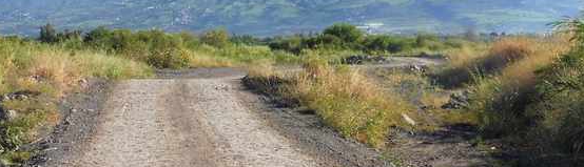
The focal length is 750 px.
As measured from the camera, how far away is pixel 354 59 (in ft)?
117

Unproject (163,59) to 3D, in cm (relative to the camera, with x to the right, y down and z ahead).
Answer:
(-495, -94, 2893)

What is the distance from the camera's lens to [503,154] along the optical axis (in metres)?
10.0

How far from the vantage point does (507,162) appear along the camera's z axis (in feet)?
30.5

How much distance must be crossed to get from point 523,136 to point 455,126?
2.45 metres

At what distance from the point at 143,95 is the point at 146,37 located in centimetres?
1910

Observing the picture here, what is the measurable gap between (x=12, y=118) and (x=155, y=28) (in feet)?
88.2

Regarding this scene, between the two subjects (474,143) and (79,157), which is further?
(474,143)

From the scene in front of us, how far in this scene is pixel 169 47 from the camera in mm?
30899

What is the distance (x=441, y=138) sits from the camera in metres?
11.8

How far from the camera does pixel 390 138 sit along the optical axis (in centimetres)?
1135

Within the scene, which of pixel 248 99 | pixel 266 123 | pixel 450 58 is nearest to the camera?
pixel 266 123

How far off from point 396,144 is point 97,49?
64.5 feet

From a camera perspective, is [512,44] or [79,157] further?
[512,44]

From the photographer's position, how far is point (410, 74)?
26.4 m

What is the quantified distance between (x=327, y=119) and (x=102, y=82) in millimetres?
7342

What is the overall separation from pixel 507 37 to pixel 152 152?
19.1m

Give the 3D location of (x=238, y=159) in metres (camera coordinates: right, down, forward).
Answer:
(-0.61, 0.86, 8.56)

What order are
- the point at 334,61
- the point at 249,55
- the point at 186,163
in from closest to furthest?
the point at 186,163 < the point at 334,61 < the point at 249,55

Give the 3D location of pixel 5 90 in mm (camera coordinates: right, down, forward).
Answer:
(-5511, 143, 14293)

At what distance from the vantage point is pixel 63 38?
116ft

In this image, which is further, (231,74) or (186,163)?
(231,74)

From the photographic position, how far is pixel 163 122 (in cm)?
1138
